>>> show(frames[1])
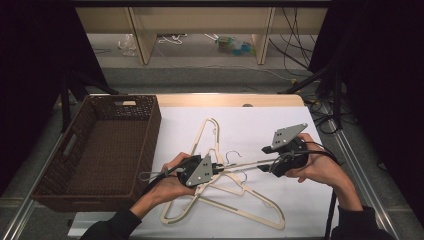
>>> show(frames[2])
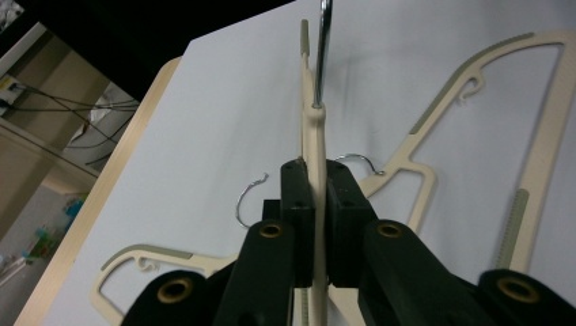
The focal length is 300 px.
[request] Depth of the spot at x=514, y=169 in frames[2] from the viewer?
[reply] roughly 18.4 centimeters
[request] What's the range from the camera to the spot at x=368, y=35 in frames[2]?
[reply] roughly 31.3 centimeters
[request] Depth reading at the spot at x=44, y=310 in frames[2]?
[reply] roughly 34.7 centimeters
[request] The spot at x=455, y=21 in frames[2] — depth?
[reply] roughly 26.9 centimeters
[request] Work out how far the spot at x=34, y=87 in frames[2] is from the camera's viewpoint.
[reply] roughly 129.4 centimeters
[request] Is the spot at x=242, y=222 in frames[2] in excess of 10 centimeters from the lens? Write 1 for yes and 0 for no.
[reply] 1
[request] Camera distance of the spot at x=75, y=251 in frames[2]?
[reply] roughly 38.4 centimeters
